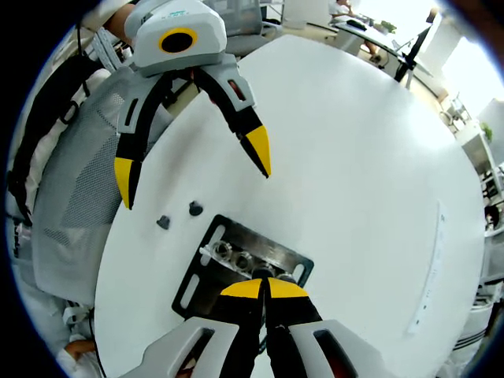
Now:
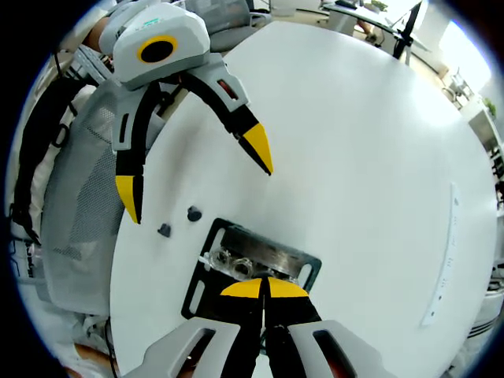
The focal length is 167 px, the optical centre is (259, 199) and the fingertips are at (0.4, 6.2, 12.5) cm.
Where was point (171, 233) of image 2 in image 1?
[170, 225]
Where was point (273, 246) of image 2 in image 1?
[272, 243]
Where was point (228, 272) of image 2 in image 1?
[228, 264]
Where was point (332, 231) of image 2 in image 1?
[325, 235]
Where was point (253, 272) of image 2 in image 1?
[252, 266]
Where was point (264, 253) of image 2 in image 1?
[263, 248]
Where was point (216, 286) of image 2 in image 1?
[212, 281]
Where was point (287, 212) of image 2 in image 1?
[284, 213]
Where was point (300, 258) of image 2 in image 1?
[297, 256]
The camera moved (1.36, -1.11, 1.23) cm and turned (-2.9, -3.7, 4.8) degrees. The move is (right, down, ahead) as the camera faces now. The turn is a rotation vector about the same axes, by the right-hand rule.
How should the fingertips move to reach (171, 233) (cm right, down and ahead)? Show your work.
In image 1: (170, 225)
Lens distortion: too large to triangulate
Depth by eye ≈ 20.7 cm
Right of the camera ≈ -12.3 cm
Down from the camera ≈ 4.7 cm
Offset = (right, down, depth) − fingertips = (-12.3, 4.7, 20.7) − (0.4, 6.2, 12.5) = (-12.7, -1.5, 8.2) cm
Would the fingertips close on that exact spot? no
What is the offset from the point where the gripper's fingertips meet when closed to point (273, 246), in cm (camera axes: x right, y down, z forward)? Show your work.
In image 1: (272, 243)
Lens distortion: small
With the camera's turn undone = (272, 243) rotated by (2.9, 3.7, -4.8) degrees = (286, 233)
Shift in x = 286 − 273 = 13 px
Pixels from centre = 286 − 259 = 27 px
Depth = (focal length × move right − pixels from centre × move ahead) ÷ shift = (167 × 1.36 − 27 × 1.23) ÷ 13 = (227.12 − 33.21) ÷ 13 = 193.91 ÷ 13 = 14.9 cm
Right of the camera = (x − centre x) × depth ÷ focal length = (273 − 259) × 14.9 ÷ 167 = 1.2 cm
Down from the camera = (y − centre y) × depth ÷ focal length = (246 − 199) × 14.9 ÷ 167 = 4.2 cm
Offset = (right, down, depth) − fingertips = (1.2, 4.2, 14.9) − (0.4, 6.2, 12.5) = (0.8, -2.0, 2.4) cm
Would the fingertips close on that exact spot? no
